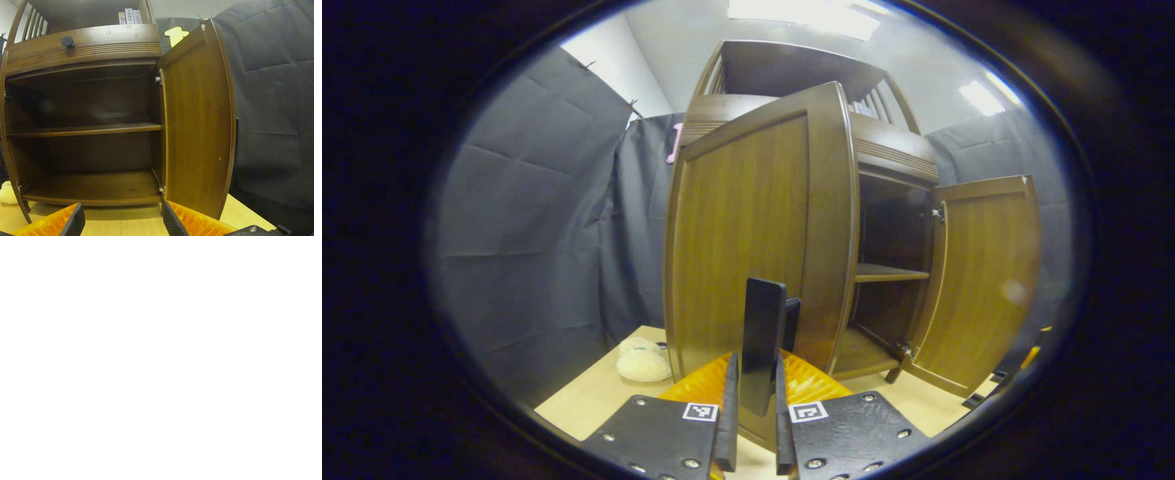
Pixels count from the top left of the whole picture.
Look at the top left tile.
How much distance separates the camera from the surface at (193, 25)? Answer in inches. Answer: 51.2 in
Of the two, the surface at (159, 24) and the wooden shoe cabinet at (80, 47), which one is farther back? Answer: the surface at (159, 24)
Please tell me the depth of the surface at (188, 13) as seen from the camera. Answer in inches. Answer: 51.5 in
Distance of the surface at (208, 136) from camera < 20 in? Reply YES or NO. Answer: YES
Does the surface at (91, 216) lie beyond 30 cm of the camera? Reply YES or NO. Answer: YES
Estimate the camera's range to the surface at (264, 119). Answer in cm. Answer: 76.3 cm
